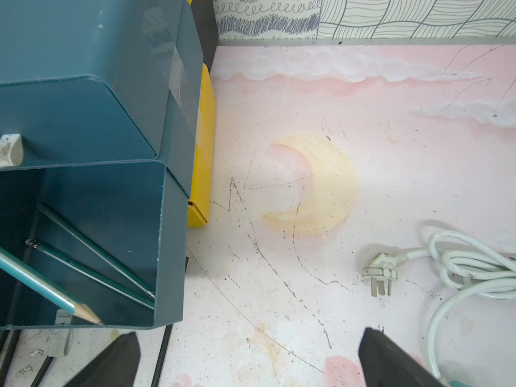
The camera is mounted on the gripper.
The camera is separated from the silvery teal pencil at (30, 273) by 14 cm.
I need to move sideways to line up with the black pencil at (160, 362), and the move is 10 cm left.
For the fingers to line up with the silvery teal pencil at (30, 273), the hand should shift 13 cm left.
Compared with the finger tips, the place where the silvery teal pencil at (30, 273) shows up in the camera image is higher.
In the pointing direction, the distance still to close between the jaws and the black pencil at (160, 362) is 11 cm.
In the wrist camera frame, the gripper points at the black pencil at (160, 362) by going down.
